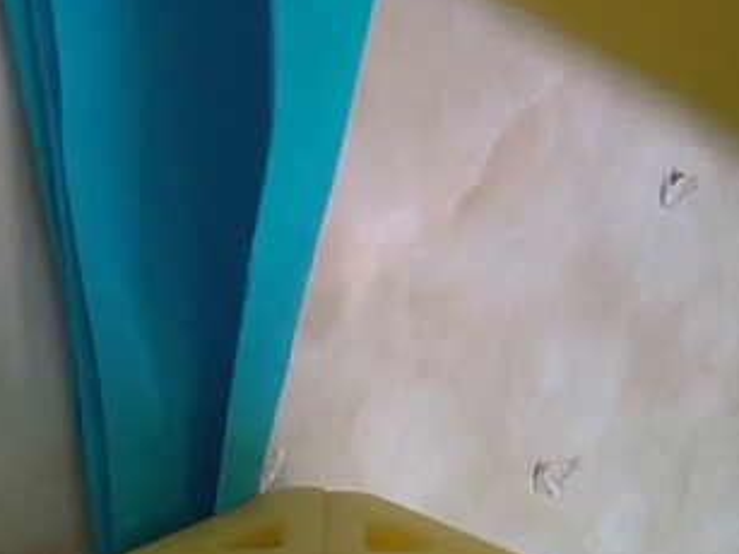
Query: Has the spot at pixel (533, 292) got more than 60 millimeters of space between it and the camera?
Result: yes
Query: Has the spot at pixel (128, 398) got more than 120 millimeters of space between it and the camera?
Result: no
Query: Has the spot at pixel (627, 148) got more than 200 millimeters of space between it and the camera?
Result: no
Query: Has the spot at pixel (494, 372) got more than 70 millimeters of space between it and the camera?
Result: yes
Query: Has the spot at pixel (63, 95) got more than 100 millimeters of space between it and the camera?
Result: no
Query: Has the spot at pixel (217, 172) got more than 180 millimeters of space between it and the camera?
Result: no
